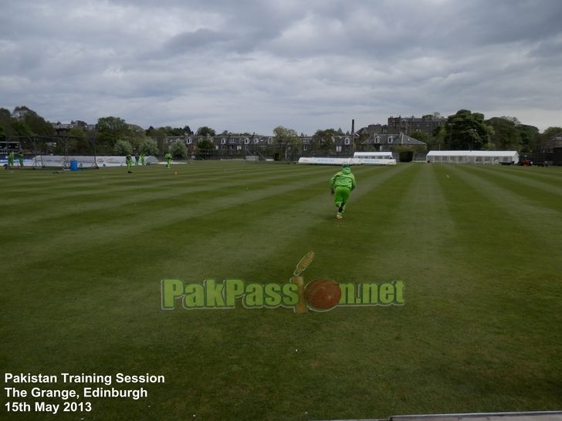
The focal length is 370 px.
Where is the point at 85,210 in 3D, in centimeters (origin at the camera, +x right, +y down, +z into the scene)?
(-700, 1, 1308)

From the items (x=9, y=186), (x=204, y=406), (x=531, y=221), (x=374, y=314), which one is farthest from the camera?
(x=9, y=186)

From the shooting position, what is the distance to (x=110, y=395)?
3.62 meters

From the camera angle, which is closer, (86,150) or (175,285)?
(175,285)

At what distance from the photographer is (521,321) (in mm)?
5137

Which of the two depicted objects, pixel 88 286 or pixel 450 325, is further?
pixel 88 286

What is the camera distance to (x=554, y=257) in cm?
828

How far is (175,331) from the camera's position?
4.81m

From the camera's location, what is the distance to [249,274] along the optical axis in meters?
6.84

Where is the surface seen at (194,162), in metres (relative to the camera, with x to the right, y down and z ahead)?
(-17.62, -9.88, 74.81)

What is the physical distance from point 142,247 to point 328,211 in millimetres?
7472

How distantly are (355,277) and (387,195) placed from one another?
13686 millimetres

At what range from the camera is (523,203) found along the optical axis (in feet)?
55.5

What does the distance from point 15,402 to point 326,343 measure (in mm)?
3283

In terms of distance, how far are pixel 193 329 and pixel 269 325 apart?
3.33 feet

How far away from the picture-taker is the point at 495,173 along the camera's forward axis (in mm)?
37781

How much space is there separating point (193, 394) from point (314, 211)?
35.3 ft

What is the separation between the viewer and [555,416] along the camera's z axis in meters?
2.58

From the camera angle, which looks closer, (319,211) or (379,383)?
(379,383)

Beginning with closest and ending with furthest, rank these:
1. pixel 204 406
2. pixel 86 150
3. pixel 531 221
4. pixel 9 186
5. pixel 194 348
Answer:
pixel 204 406 < pixel 194 348 < pixel 531 221 < pixel 9 186 < pixel 86 150

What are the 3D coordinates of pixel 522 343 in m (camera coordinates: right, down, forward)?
(2.99, 1.65, 4.54)

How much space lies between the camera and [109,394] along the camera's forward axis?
3.63m

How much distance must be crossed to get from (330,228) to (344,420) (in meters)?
8.11
